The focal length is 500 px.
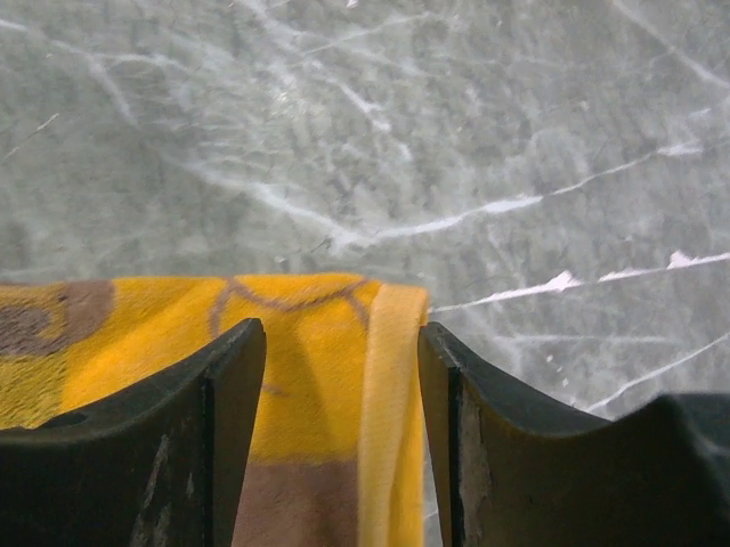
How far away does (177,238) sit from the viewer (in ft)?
0.580

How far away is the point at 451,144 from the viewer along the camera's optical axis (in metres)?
0.216

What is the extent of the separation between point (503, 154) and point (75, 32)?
176 mm

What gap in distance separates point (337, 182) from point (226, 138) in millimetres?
45

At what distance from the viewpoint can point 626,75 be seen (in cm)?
25.2

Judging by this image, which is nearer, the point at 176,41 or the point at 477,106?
the point at 176,41

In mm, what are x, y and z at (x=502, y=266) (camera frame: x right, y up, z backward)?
(60, 3, -217)

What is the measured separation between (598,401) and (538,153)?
0.117 meters

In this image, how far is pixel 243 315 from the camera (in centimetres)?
16.3

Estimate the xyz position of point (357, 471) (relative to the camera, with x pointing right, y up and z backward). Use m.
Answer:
(-0.002, -0.066, -0.165)

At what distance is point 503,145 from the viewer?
8.83 inches

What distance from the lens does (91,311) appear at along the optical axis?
0.494 ft

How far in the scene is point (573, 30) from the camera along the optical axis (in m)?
0.245

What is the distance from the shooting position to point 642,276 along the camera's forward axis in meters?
0.241

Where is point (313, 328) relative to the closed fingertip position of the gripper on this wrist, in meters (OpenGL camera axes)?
(-0.010, -0.001, -0.018)

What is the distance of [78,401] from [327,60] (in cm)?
15.5

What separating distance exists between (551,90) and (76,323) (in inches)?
8.75

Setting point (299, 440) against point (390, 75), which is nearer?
point (299, 440)

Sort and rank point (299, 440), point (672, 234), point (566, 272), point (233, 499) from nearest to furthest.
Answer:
point (233, 499), point (299, 440), point (566, 272), point (672, 234)

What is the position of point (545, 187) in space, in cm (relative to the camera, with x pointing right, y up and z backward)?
(8.4, 4.0, -22.9)

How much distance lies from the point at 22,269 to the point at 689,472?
186 mm

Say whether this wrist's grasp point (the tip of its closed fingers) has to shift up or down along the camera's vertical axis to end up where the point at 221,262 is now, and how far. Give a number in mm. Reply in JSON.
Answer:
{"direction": "up", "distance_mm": 22}

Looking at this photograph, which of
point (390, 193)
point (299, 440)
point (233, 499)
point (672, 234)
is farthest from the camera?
point (672, 234)

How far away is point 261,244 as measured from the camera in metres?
0.186

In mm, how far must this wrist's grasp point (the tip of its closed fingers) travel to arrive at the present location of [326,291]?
24

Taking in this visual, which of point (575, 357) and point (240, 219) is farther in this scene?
point (575, 357)

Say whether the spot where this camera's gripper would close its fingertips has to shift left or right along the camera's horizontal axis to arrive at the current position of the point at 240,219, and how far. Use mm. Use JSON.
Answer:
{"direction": "left", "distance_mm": 39}
